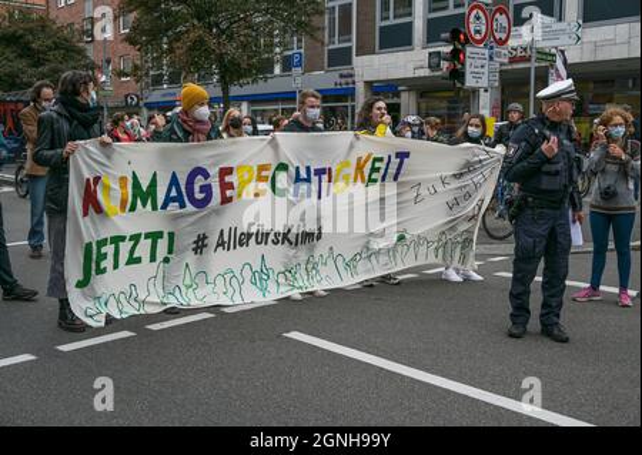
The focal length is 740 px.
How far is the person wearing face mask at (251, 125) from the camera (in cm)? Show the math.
Edges: (250, 115), (250, 135)
Actual size ≈ 34.4 cm
Apparent size = 135 - 115 = 20 px
Distance = focal length * actual size / apparent size = 740 * 34.4 / 20 = 1272.8 cm
